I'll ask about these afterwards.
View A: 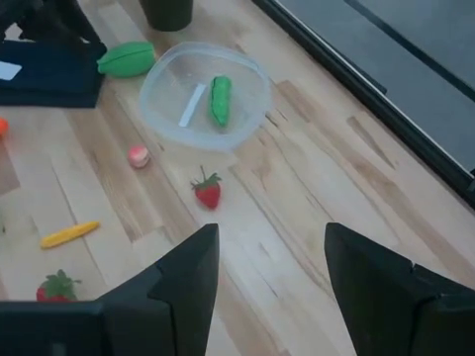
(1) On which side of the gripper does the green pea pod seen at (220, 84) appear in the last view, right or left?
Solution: left
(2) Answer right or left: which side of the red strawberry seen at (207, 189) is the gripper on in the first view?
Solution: right
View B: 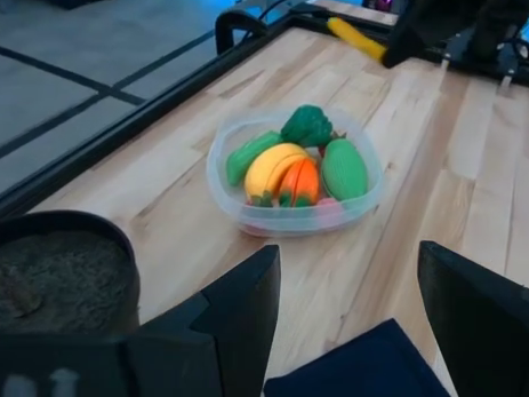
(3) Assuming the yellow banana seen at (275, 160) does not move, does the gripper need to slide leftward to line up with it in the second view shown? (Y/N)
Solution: Y
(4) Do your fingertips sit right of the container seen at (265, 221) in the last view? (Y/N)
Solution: Y
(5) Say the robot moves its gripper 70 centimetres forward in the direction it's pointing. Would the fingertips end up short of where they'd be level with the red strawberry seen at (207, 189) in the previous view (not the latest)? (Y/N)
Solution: N
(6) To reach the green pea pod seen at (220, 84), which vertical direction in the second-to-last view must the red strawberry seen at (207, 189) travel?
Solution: up
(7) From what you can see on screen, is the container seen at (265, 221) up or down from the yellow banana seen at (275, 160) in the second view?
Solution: down
